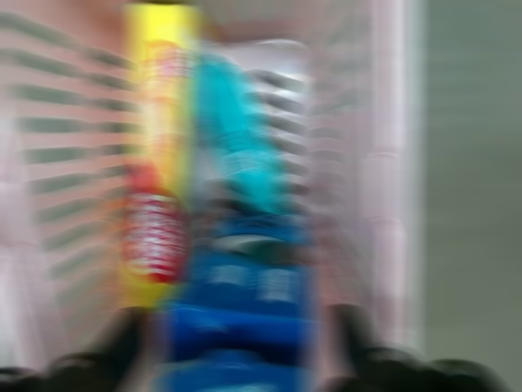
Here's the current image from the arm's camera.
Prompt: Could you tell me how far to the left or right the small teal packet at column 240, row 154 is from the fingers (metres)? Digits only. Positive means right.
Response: -0.008

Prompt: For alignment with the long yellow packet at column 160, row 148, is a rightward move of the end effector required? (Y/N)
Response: N.

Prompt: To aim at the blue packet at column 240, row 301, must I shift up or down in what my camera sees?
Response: up

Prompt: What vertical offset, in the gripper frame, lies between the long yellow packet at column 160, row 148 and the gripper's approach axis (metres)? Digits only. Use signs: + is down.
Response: -0.080

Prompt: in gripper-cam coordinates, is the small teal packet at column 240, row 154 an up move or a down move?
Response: up

